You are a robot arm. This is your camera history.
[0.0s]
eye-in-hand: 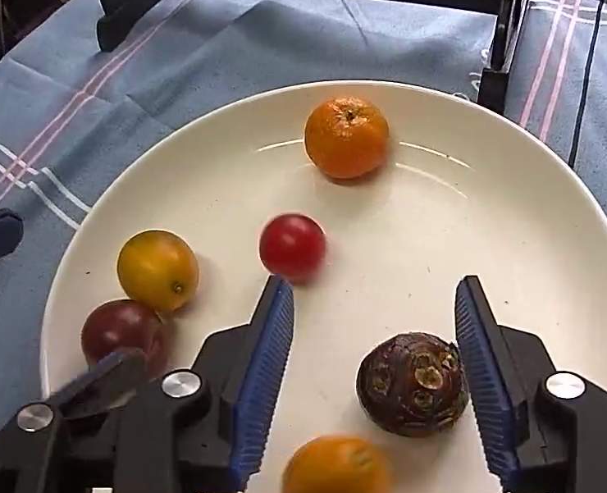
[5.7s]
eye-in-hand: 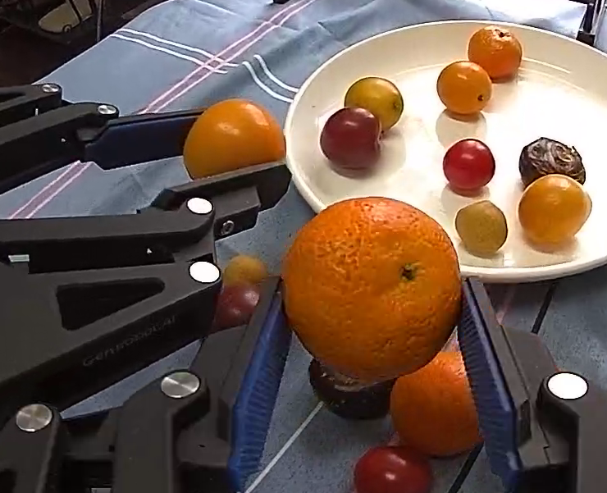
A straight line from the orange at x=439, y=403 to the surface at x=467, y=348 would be 87 mm long.
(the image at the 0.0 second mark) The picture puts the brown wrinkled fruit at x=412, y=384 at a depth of 175 mm.
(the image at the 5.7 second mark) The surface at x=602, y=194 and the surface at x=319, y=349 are 235 mm apart.
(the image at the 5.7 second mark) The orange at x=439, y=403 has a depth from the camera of 181 mm.
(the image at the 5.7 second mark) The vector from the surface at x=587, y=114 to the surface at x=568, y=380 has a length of 302 mm.
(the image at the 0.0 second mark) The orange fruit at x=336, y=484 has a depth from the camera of 142 mm.
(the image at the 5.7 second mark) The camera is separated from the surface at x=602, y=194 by 262 mm.
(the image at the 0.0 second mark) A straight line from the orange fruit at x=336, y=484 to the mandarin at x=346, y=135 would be 162 mm long.
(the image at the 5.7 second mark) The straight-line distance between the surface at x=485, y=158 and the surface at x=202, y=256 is 195 mm.
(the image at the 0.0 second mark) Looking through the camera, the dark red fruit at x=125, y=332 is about 196 mm away.
